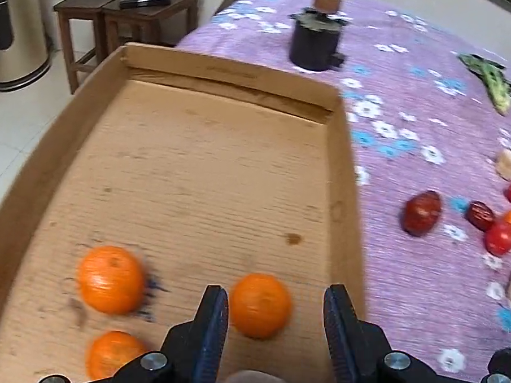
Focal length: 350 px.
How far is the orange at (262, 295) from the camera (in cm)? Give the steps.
Physical span ~ 3.4 cm
Opposite edges: (251, 336), (268, 274)
Span in the image = sqrt((268 - 251)**2 + (336 - 274)**2) = 64 px
Distance from the camera = focal length * physical span / span in the image = 350 * 3.4 / 64 = 18.6 cm
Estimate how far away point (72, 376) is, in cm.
14.2
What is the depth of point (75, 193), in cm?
20.7
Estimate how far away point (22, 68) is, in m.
1.35
